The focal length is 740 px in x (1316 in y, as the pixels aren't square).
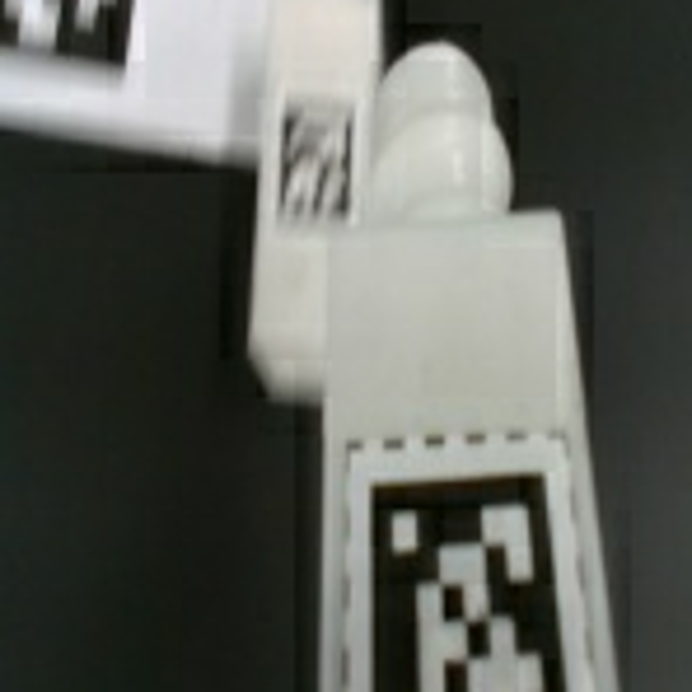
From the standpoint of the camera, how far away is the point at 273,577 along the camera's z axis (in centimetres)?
21.6

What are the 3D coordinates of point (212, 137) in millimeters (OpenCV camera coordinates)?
(-42, -37, 240)

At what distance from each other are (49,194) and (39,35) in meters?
0.032

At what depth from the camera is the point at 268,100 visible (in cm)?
20.8

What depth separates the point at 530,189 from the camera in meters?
0.228

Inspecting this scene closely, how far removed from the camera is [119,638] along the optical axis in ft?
0.713

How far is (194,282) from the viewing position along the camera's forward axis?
0.232 m

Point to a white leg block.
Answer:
[455,483]

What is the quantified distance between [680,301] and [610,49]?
0.169 ft

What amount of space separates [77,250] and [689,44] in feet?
0.645

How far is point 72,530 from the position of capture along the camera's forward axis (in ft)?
0.733

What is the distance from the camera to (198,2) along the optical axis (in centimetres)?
24.8

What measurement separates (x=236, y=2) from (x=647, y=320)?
0.468 ft

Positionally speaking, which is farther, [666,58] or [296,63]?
[666,58]

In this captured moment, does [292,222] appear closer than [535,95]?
Yes

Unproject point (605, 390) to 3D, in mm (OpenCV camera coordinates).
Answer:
(78, 7, 217)

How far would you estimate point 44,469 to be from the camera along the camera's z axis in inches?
8.93

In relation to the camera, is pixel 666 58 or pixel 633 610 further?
pixel 666 58
